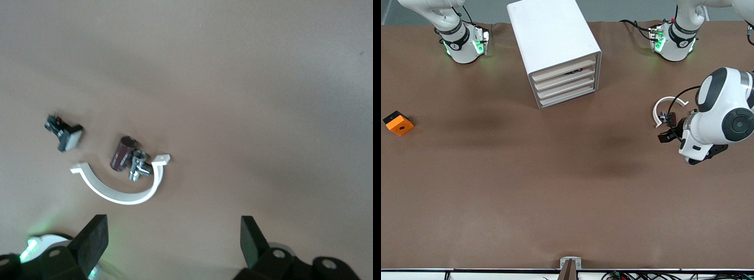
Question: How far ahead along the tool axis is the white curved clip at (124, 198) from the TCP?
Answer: 27.8 centimeters

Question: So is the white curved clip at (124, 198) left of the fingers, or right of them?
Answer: left

